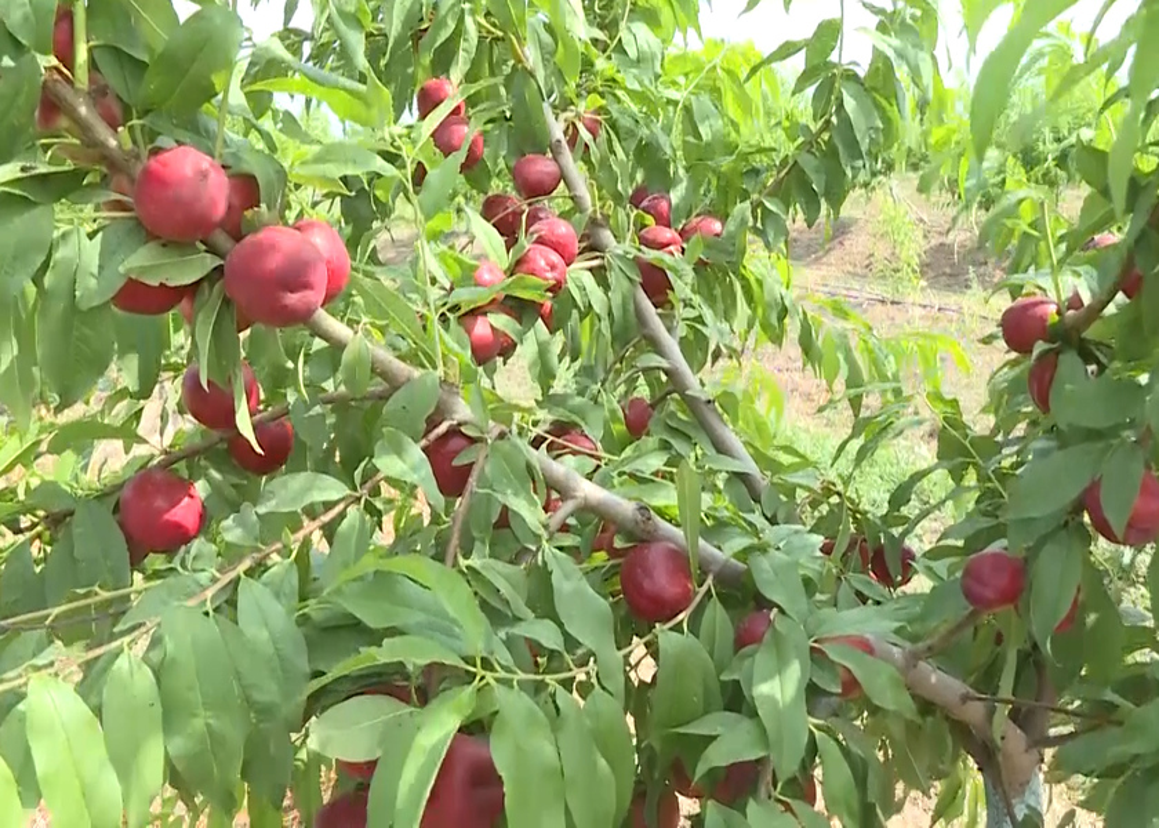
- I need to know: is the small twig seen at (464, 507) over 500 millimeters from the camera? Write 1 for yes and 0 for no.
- 1
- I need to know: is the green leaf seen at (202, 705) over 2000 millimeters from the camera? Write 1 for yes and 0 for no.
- 0
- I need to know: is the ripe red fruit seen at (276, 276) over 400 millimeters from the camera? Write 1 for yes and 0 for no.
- 1
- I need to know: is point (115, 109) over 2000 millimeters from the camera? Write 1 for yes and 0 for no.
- 0
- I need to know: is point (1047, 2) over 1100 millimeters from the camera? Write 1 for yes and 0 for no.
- 0
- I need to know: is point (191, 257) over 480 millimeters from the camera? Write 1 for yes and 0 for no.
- 1
